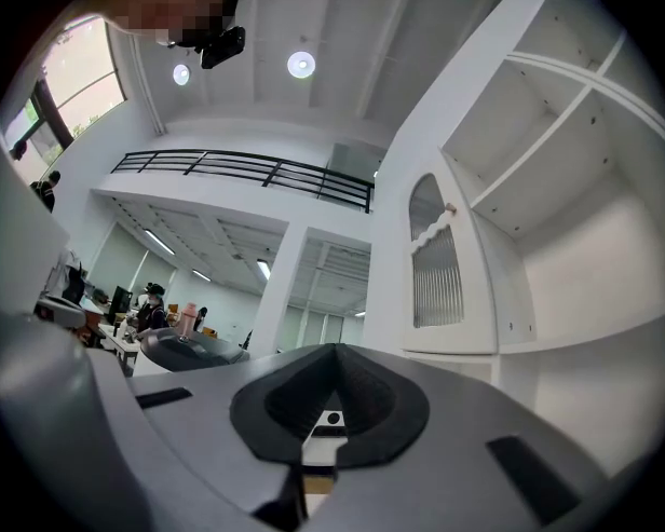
Measure the point at 449,291 to the point at 337,208, straight line. I need it in m.
Answer: 1.86 m
Depth estimate for the point at 354,257, please. I need it in m.
Answer: 2.71 m
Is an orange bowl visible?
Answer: no
Is a door in the frame?
Answer: yes
